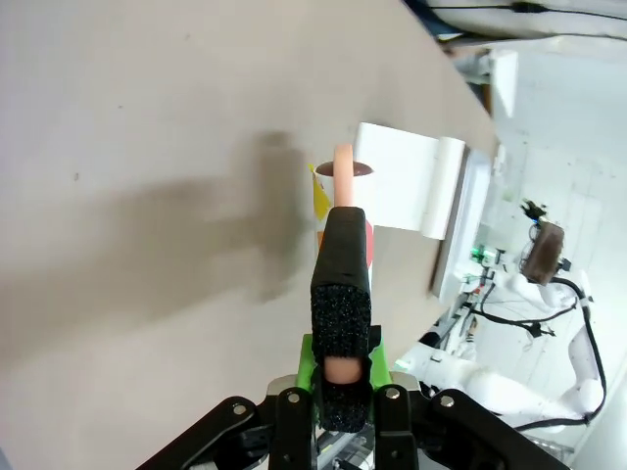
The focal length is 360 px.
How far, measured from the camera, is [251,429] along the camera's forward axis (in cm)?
8.7

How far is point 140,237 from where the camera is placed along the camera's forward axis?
186mm

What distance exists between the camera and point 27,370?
0.454 ft

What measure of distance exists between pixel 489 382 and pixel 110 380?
0.985 metres

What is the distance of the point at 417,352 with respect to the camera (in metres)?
1.025

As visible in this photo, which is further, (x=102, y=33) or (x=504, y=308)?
(x=504, y=308)

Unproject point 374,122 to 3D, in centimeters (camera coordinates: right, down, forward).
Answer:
(6.6, -12.7, 36.6)

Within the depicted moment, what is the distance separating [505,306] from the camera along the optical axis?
90.85 inches

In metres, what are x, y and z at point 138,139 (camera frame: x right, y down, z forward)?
(-0.093, -0.054, 0.168)

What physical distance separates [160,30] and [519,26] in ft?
1.789

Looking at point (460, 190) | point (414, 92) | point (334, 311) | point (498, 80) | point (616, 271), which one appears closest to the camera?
point (334, 311)

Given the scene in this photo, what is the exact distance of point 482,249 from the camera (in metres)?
2.405

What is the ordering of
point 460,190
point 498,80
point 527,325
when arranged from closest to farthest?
point 460,190 < point 498,80 < point 527,325

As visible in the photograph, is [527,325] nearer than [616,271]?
Yes

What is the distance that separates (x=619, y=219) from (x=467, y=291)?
6.802 ft

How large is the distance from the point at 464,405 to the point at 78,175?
18.7 cm

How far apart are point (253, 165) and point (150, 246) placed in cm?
9.1

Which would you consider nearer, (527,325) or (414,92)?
(414,92)

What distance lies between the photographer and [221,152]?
217mm

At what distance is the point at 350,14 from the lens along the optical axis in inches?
10.91

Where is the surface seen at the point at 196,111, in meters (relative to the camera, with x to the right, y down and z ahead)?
(-0.069, -0.076, 0.192)

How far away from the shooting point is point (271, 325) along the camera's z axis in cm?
31.1

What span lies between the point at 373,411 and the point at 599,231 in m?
3.727
